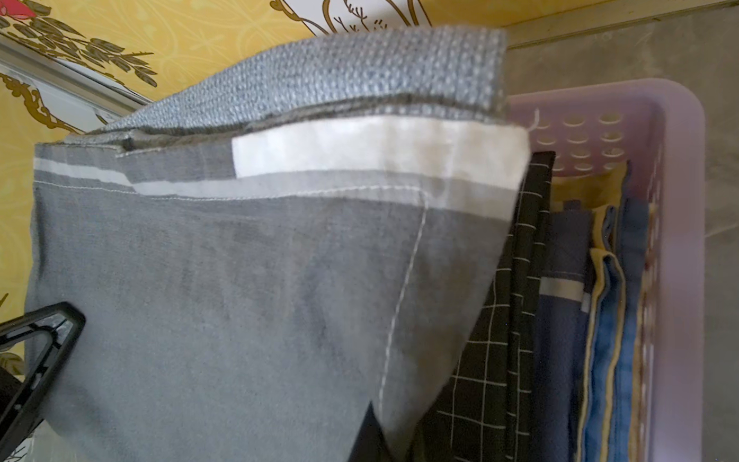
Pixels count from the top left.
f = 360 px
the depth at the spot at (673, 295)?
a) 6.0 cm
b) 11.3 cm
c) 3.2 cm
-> b
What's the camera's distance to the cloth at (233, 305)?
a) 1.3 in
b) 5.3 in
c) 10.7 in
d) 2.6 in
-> b
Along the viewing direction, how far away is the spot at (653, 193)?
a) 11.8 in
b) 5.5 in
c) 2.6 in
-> b
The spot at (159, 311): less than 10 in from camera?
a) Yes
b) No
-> a
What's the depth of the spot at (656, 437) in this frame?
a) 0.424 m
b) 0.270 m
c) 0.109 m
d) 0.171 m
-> c
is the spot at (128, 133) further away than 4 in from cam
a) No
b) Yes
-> b
